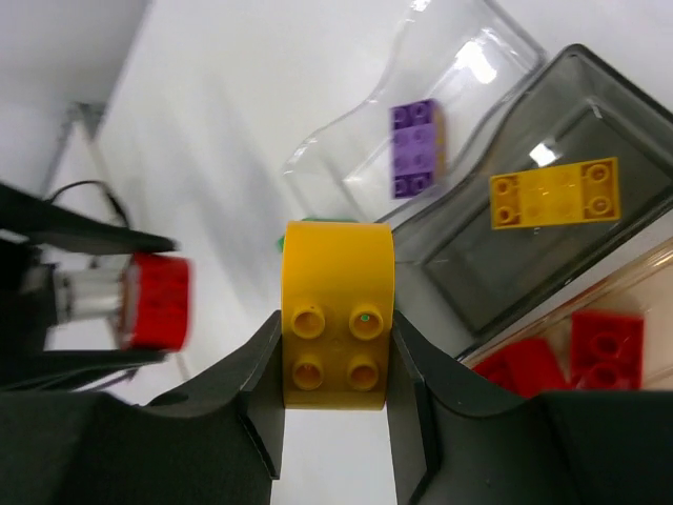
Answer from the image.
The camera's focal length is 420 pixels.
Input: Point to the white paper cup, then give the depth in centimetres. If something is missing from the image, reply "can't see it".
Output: can't see it
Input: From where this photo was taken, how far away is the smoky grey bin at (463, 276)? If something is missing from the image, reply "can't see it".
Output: 28.1 cm
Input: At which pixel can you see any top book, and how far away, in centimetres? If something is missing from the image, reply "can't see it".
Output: can't see it
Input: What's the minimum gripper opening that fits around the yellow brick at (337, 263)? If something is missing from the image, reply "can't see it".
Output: 3.1 cm
